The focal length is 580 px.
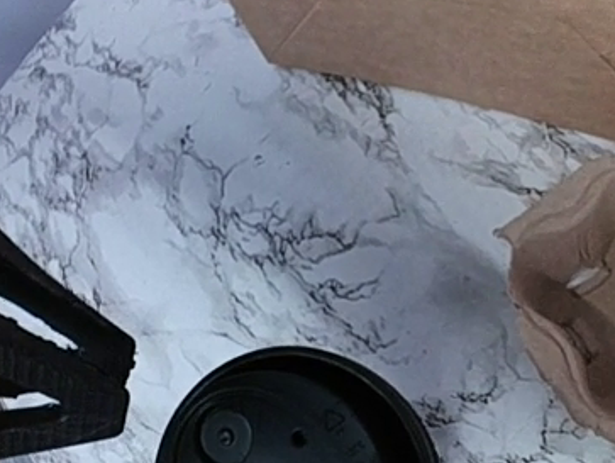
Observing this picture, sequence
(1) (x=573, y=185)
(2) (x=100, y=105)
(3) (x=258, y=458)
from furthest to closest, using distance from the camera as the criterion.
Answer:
(2) (x=100, y=105), (1) (x=573, y=185), (3) (x=258, y=458)

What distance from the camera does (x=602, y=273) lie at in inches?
9.33

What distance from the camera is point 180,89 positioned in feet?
1.282

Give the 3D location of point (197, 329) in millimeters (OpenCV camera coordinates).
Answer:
(-60, 53, 313)

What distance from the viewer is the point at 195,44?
403 mm

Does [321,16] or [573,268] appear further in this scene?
[321,16]

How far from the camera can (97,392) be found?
0.413ft

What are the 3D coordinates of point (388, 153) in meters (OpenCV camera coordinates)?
(0.043, -0.042, 0.308)

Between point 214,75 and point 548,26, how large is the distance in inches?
9.07

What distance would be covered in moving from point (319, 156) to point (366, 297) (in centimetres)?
8.7

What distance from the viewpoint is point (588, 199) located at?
0.215m

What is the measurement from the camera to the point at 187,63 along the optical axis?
398mm

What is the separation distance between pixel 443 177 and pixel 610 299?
4.10 inches

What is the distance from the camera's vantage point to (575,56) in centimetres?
22.7

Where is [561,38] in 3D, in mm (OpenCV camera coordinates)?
(106, -83, 222)

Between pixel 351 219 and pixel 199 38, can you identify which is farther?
pixel 199 38

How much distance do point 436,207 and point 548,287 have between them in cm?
7.3

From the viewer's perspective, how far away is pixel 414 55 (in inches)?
11.18

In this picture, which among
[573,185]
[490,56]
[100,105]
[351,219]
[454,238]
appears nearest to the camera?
[573,185]

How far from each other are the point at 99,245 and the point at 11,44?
29.7 centimetres

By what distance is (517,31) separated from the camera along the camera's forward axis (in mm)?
232

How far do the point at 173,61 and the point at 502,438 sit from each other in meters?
0.327

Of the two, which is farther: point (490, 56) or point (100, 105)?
point (100, 105)
